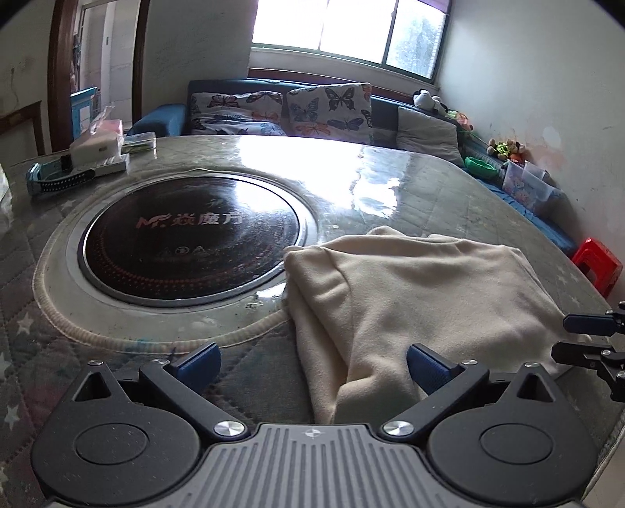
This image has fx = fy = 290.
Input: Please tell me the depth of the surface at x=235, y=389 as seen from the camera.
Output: The distance between the lens and the surface at x=235, y=389 is 144 millimetres.
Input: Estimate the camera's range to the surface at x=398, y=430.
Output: The surface at x=398, y=430 appears at a camera distance of 61 millimetres.
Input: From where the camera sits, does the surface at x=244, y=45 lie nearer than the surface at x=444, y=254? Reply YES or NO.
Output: NO
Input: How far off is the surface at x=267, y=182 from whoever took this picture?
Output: The image puts the surface at x=267, y=182 at a depth of 356 millimetres.
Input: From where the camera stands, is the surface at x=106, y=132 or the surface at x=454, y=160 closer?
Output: In the comparison between the surface at x=106, y=132 and the surface at x=454, y=160, the closer to the camera is the surface at x=106, y=132.
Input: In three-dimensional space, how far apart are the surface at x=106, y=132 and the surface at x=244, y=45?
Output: The real-world distance between the surface at x=106, y=132 and the surface at x=244, y=45 is approximately 1769 millimetres.
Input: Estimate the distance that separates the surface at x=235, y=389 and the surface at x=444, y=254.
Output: A string stretched from the surface at x=235, y=389 to the surface at x=444, y=254 would measure 206 millimetres.
